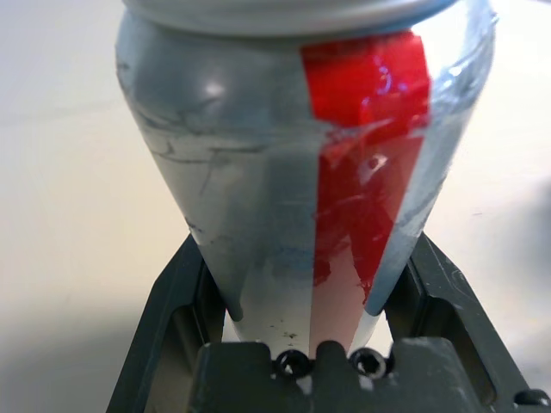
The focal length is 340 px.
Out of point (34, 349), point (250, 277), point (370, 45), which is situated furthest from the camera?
point (34, 349)

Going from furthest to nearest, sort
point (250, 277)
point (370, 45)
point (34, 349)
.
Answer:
point (34, 349) > point (250, 277) > point (370, 45)

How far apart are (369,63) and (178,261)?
6.8 centimetres

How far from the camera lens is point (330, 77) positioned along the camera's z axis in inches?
1.98

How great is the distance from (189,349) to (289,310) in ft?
0.089

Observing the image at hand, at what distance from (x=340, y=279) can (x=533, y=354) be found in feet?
0.558

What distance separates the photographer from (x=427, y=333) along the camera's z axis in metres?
0.082

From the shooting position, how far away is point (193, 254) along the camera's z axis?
0.310 feet

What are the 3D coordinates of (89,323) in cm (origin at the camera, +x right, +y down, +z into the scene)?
(-9.6, 6.0, 17.5)

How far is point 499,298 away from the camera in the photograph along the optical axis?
0.668ft

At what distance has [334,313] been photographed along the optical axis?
8.1cm

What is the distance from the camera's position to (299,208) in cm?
5.6

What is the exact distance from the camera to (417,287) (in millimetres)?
81

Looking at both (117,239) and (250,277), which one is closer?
(250,277)

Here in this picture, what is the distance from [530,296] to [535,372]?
0.055 metres

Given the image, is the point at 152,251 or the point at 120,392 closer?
the point at 120,392

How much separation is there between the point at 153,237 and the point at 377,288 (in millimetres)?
173

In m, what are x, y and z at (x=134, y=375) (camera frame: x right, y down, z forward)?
(-0.027, 0.033, 0.066)

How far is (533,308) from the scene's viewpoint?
199 millimetres

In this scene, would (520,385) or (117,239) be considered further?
(117,239)

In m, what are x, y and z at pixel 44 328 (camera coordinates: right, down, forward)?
(-0.117, 0.061, 0.171)

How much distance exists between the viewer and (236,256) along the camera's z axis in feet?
0.224

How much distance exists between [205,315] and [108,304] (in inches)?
4.91
